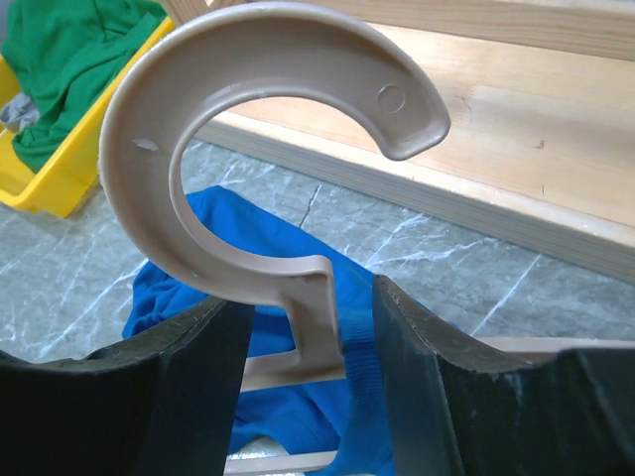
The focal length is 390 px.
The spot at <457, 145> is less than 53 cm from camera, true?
yes
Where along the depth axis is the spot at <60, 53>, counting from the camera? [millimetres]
515
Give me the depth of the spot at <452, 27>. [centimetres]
42.8
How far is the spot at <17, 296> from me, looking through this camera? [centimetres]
43.1
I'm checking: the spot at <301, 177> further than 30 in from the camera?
no
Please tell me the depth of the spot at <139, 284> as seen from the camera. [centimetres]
36.8
